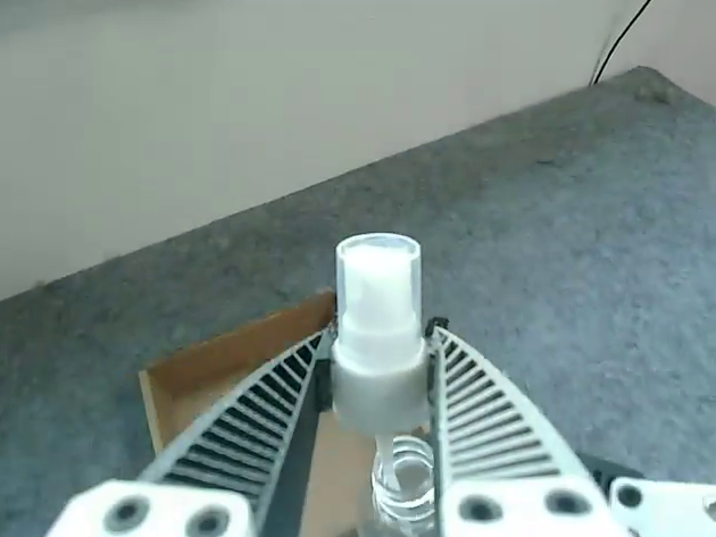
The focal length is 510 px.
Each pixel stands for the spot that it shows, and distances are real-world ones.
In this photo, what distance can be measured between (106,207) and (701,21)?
760mm

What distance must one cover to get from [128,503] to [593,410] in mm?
350

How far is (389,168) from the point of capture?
549 millimetres

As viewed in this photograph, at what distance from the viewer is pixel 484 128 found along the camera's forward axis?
0.593 m

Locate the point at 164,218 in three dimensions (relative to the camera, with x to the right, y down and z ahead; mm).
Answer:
(-179, -46, 474)

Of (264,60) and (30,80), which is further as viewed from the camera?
(264,60)

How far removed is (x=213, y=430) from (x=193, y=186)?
1.333 ft

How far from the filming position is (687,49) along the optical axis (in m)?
0.695

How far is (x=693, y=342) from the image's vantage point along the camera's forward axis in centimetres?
39.2

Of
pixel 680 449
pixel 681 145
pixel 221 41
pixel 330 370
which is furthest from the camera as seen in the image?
pixel 681 145

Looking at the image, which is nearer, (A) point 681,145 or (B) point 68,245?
(B) point 68,245

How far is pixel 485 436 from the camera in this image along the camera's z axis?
0.091 m

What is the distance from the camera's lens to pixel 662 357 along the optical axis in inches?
15.15

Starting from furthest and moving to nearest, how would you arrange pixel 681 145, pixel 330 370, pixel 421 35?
1. pixel 681 145
2. pixel 421 35
3. pixel 330 370

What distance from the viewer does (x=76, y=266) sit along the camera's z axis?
0.461 m

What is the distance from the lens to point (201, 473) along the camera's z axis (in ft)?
0.284

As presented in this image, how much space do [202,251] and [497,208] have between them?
0.930ft

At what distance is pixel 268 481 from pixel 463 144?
533 mm

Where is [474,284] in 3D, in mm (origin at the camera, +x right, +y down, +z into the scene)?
(99, 14, 437)

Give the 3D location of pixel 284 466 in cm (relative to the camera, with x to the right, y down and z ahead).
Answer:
(-1.3, 3.5, 9.2)

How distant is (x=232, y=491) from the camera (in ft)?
0.280

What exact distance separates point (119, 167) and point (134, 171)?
0.012 meters

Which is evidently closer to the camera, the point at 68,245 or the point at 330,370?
the point at 330,370
